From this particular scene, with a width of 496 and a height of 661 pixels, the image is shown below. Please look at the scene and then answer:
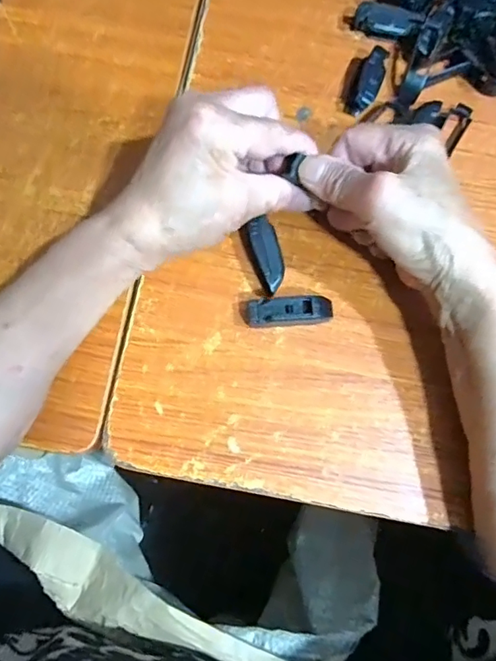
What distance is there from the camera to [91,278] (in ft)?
0.948

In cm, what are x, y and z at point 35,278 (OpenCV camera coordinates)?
(-12.1, -3.0, 28.8)

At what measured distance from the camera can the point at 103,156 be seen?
1.184 ft

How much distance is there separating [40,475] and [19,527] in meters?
0.079

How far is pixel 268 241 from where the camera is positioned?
1.088 feet

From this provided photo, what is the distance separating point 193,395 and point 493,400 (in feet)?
0.570

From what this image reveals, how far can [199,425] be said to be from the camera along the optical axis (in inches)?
12.50

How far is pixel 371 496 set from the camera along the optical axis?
0.317m

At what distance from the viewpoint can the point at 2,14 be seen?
388 millimetres

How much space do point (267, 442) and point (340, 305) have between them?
10.4 centimetres

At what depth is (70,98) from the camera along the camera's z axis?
373 millimetres

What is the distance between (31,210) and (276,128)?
7.01 inches

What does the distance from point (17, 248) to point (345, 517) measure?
0.318 metres

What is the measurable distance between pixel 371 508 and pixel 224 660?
0.431ft

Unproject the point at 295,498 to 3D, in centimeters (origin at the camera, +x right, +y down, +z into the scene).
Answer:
(2.9, 10.5, 31.3)

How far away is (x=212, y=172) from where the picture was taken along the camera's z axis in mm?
283

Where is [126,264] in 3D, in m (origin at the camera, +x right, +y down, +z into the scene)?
(-0.071, -0.038, 0.295)

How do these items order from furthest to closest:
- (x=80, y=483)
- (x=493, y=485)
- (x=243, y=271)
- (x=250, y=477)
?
(x=80, y=483)
(x=243, y=271)
(x=250, y=477)
(x=493, y=485)

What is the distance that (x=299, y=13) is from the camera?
39.6 cm

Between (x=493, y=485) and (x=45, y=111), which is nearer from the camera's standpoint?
(x=493, y=485)

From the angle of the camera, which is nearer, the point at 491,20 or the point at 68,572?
the point at 68,572

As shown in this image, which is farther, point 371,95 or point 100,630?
point 371,95

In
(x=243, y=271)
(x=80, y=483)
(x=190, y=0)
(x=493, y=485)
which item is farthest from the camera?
(x=80, y=483)
